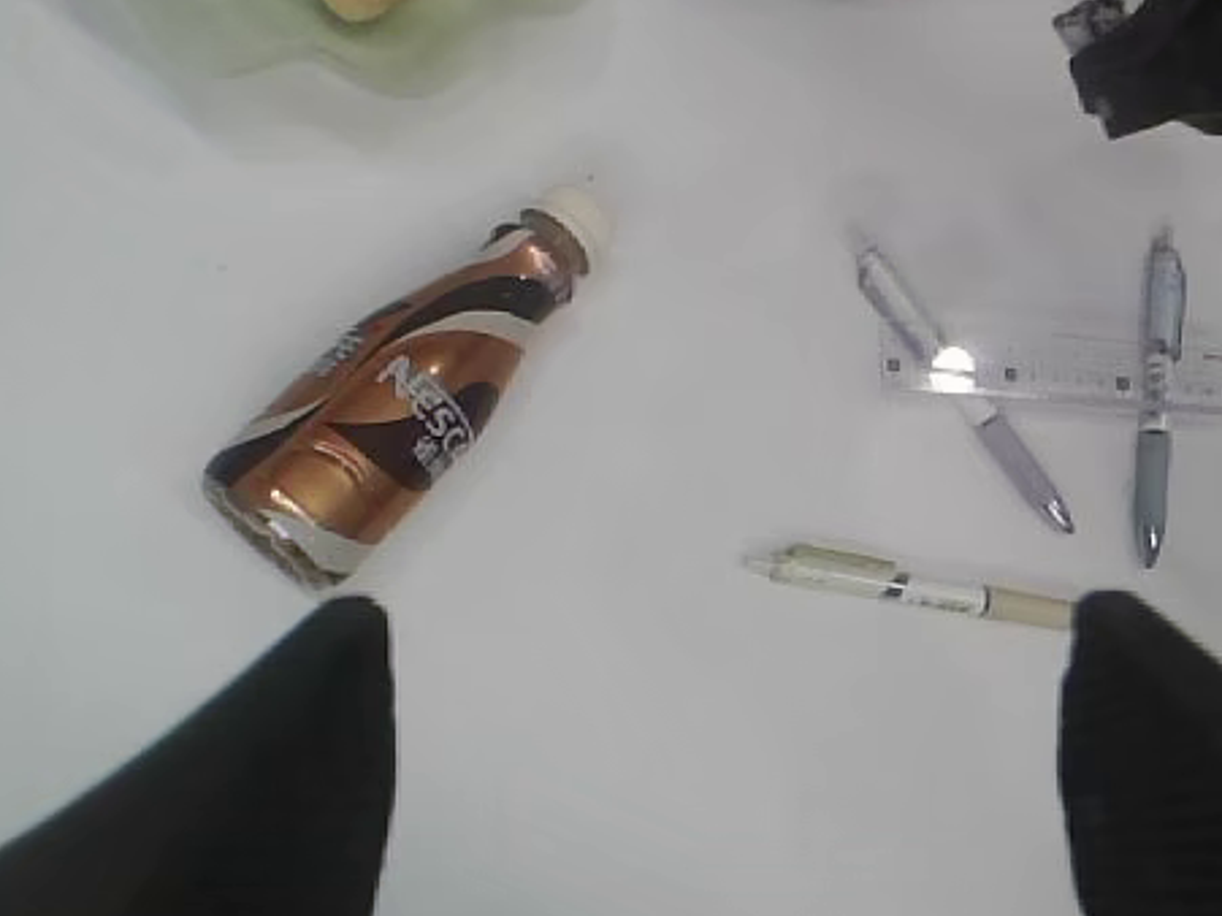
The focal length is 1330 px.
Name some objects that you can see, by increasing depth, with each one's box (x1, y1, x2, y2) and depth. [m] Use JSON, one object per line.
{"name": "brown Nescafe bottle", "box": [203, 187, 610, 591], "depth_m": 0.421}
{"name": "pen", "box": [745, 545, 1073, 629], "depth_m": 0.495}
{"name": "pen", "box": [856, 244, 1076, 534], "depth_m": 0.538}
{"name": "pen", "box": [1133, 230, 1187, 569], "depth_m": 0.575}

